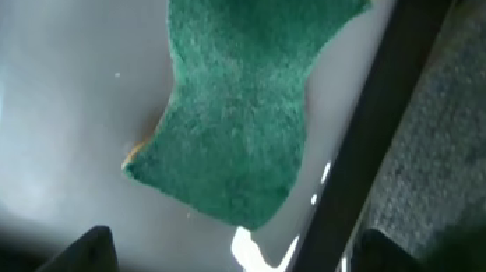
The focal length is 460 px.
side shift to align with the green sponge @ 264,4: 1.1 cm to the right.
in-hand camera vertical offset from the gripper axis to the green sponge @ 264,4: 2.7 cm up.
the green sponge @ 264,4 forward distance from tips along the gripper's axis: 9.4 cm.
